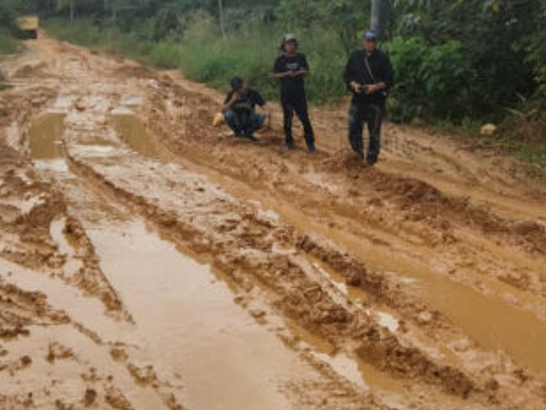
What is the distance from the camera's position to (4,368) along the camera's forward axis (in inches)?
151

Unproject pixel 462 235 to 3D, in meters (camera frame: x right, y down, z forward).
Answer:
(1.57, 0.24, 6.15)

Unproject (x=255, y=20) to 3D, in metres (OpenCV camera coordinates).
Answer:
(-0.65, -6.83, 26.31)

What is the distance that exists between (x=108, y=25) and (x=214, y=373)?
126 feet

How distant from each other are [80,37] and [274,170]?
32.1 meters

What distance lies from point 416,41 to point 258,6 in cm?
1957

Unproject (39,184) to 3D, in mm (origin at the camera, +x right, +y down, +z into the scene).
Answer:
(-2501, -226, 7776)

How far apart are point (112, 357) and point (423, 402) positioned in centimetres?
163

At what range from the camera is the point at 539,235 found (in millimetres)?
6024

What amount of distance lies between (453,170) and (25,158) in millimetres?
5325

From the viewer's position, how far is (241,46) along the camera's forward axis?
20.9 metres

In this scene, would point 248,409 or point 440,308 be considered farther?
point 440,308

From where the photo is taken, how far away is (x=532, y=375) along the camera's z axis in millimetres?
3899

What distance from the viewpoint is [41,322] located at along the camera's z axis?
4.41 m

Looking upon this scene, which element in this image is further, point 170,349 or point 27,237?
point 27,237

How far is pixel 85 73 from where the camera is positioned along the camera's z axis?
2185 centimetres

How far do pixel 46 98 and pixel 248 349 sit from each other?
12929 millimetres

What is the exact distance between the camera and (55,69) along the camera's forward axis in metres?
22.9

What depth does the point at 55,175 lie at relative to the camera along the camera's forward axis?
8259mm

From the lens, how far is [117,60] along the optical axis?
1060 inches

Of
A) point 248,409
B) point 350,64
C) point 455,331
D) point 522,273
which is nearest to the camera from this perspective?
point 248,409

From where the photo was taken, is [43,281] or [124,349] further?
[43,281]

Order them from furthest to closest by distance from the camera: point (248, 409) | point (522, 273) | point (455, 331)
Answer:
point (522, 273), point (455, 331), point (248, 409)
